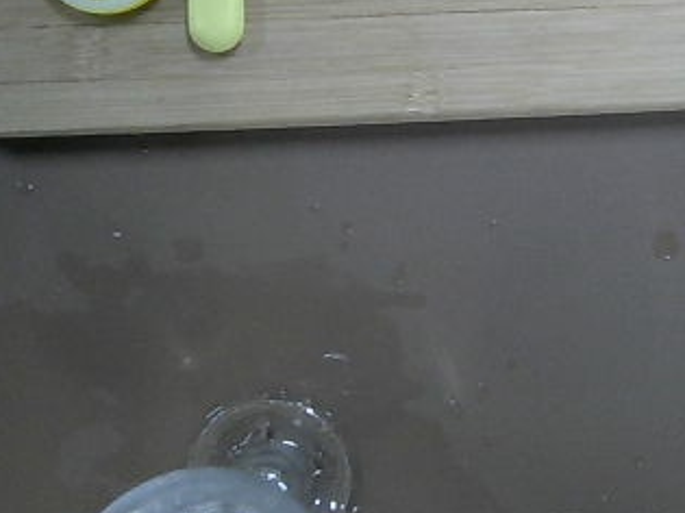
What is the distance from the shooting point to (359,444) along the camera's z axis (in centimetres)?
42.0

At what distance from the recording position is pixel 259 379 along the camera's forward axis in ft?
1.386

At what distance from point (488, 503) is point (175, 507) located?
17.6 centimetres

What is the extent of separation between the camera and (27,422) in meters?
0.430

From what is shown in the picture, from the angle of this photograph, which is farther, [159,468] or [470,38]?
[159,468]

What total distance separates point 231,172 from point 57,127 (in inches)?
2.78

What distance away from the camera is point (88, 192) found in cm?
42.5

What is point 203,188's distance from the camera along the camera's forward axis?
421 mm

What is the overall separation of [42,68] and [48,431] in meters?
0.149

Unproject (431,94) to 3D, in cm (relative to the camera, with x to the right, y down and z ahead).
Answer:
(3.6, -6.5, 39.7)

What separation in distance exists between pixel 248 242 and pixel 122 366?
0.239 feet

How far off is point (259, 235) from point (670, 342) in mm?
175

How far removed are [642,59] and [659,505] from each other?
0.182 meters

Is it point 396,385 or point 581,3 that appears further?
point 396,385

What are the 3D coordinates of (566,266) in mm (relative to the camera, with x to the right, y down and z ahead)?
(93, 4, 411)

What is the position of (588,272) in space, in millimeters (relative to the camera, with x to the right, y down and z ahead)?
(101, 7, 411)

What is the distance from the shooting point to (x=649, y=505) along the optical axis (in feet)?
1.354

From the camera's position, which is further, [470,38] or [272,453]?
[272,453]

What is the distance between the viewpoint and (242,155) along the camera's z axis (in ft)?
1.376

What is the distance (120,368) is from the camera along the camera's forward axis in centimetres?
42.6

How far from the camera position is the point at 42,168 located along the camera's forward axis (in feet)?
1.397
